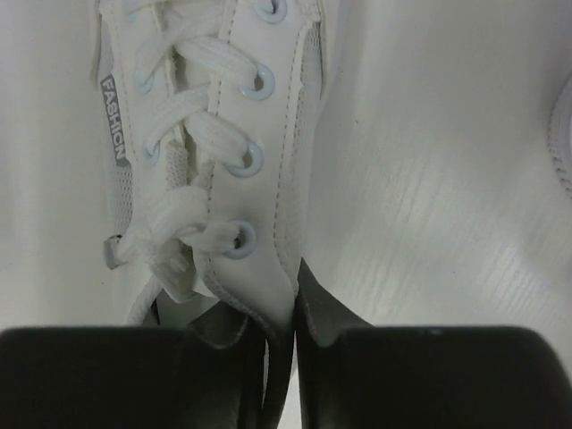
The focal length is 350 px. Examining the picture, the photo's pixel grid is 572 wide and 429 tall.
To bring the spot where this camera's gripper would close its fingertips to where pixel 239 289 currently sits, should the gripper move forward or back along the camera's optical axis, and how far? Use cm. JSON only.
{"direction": "back", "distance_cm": 5.8}

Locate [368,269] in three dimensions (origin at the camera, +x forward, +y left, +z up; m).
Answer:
(0.169, -0.041, -0.026)

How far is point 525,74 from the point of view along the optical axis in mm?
134

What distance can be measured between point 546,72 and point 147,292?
0.543 ft

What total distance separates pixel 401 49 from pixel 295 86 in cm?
7.2

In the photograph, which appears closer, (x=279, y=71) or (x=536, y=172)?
(x=279, y=71)

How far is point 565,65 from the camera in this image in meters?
0.131

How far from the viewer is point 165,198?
0.284 ft

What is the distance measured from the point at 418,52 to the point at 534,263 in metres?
0.107

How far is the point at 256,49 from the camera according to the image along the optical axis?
3.51 inches

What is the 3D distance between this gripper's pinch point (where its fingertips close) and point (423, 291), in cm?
7.4

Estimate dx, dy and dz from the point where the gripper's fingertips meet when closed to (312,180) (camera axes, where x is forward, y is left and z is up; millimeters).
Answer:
(10, -15, 37)

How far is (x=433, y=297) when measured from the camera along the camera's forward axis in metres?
0.168

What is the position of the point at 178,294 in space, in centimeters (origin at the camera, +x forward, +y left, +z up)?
(10.0, 3.0, -2.3)

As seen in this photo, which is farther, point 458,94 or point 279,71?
point 458,94

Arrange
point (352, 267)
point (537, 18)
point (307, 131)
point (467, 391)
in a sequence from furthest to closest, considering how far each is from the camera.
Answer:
point (352, 267), point (537, 18), point (307, 131), point (467, 391)

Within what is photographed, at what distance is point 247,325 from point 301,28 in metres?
0.077

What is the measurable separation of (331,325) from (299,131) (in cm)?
5.1

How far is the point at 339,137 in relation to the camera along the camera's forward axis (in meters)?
0.152

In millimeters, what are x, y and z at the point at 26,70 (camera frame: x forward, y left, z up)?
(163, 122, 68)

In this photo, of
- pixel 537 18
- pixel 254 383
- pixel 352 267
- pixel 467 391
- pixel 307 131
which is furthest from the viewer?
pixel 352 267

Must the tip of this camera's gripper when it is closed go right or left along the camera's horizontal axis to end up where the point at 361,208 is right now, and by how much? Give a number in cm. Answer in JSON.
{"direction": "right", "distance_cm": 3.7}

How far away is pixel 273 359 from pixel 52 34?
0.556ft

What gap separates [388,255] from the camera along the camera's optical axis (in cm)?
16.5

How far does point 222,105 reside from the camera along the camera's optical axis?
8.8cm

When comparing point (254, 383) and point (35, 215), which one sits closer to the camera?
point (254, 383)

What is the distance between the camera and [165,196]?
0.285 feet
